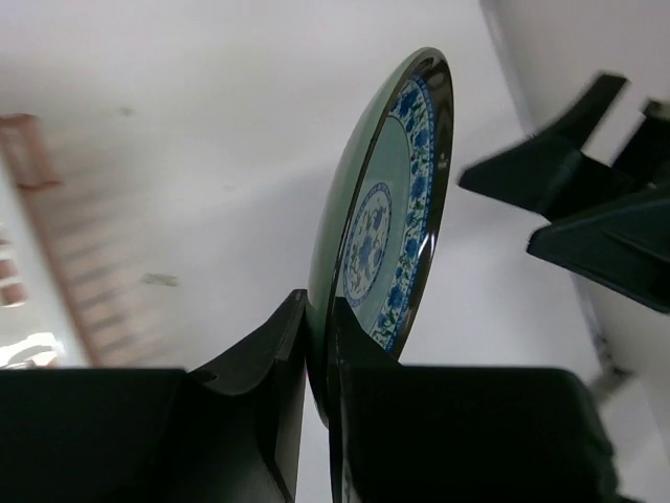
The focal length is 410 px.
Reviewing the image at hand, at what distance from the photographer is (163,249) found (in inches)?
15.85

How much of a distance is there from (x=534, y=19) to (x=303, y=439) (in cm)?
73.4

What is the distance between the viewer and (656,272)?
0.674ft

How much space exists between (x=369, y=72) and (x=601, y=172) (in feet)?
1.10

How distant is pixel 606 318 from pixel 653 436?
21.4 centimetres

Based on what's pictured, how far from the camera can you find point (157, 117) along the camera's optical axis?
409mm

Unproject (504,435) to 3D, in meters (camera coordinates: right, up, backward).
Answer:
(0.013, -0.014, -0.031)

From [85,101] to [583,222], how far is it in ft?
1.38

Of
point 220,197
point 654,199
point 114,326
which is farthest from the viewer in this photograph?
point 220,197

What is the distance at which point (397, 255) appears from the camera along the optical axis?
218 mm

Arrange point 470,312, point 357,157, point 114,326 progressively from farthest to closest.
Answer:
point 470,312 → point 114,326 → point 357,157

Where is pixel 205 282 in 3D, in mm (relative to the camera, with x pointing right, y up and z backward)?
(-131, -28, -417)

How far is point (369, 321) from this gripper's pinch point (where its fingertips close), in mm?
57

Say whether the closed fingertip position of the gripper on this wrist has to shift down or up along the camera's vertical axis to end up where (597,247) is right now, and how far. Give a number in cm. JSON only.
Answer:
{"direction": "up", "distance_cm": 2.0}

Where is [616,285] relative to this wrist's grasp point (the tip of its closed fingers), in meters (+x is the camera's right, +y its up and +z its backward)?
(0.147, 0.001, -0.055)

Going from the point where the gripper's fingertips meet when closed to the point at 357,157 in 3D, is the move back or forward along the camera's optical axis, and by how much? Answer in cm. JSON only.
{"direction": "back", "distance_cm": 4.1}

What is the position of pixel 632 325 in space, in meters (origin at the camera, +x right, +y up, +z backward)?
(0.479, -0.113, -0.655)

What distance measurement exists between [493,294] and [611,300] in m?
0.25

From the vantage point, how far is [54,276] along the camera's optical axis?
0.754ft

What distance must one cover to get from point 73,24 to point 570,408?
496 millimetres

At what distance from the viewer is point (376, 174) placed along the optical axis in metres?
0.17

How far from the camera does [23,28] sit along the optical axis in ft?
1.20

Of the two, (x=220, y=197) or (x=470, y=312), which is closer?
(x=220, y=197)

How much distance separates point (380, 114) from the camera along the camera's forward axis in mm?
114

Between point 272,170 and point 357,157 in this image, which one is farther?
point 272,170

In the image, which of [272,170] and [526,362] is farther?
[526,362]

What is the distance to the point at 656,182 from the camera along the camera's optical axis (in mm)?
232
